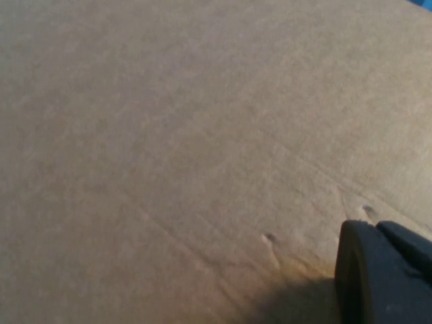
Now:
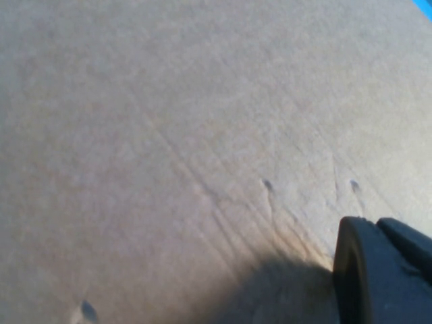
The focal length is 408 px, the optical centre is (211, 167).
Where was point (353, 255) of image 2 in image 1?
on the gripper
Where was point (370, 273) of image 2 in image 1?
on the gripper
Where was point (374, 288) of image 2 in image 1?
on the gripper
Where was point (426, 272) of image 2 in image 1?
on the gripper
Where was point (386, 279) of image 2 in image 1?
on the gripper
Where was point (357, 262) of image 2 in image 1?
on the gripper
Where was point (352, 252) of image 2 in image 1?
on the gripper
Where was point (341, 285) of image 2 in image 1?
on the gripper
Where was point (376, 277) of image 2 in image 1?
on the gripper
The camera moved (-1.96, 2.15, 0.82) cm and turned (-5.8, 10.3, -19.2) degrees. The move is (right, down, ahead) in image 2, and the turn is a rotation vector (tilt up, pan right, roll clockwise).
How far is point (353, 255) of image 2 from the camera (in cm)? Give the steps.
In image 1: it moves with the camera, so can't triangulate
Depth by eye ≈ 10.0 cm
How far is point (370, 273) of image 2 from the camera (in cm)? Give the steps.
In image 1: it moves with the camera, so can't triangulate
Depth by eye ≈ 8.5 cm
